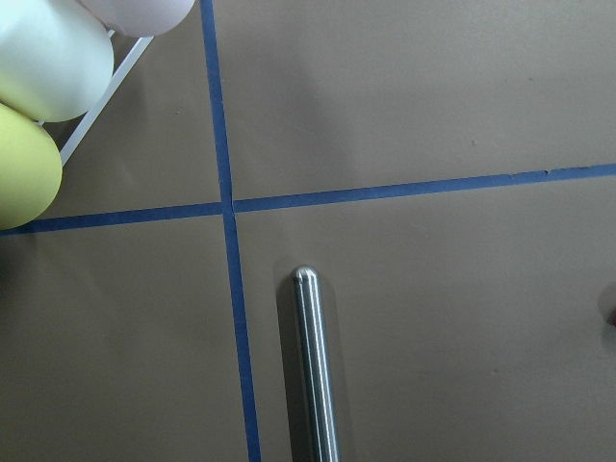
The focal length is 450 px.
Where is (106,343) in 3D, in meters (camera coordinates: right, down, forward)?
(-0.161, 0.087, 0.356)

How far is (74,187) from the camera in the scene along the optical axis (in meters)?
0.353

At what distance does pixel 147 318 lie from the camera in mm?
358

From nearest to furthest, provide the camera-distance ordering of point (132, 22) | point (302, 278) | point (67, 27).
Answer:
point (67, 27), point (132, 22), point (302, 278)

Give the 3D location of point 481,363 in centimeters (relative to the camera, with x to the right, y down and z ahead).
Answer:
(14.4, 10.8, 37.3)

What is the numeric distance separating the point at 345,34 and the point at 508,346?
0.955ft

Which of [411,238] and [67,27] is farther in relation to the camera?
[411,238]

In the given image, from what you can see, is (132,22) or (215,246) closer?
(132,22)

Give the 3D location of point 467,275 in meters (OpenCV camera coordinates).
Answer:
(0.132, 0.035, 0.371)

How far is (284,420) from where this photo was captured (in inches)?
14.37

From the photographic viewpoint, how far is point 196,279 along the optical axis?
359 millimetres

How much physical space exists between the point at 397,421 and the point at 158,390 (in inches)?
7.72

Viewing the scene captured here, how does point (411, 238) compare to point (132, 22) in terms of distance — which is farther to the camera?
point (411, 238)

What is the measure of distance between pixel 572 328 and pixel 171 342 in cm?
33.3

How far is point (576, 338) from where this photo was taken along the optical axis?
0.377 meters

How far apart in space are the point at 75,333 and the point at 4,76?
0.210 m

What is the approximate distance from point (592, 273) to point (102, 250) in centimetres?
40.4

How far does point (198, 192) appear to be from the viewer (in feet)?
1.175

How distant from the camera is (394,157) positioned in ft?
1.200

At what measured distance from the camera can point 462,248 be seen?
14.59 inches

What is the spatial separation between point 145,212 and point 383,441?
0.883 feet

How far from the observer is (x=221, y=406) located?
362 millimetres

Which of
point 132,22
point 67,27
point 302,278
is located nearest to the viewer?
point 67,27
